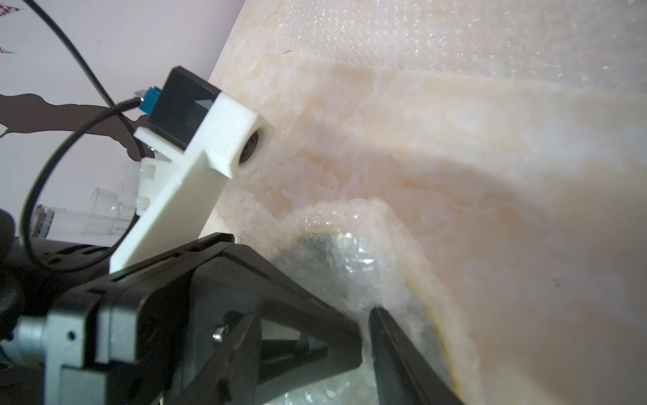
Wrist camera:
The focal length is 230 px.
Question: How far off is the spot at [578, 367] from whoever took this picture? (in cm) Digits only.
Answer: 9.8

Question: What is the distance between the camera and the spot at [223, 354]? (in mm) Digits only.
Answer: 70

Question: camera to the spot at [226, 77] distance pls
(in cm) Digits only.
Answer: 42.4

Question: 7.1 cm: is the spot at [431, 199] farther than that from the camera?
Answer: Yes

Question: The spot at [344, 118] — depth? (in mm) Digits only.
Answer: 215

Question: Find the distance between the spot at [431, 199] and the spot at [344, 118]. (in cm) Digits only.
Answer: 10.8

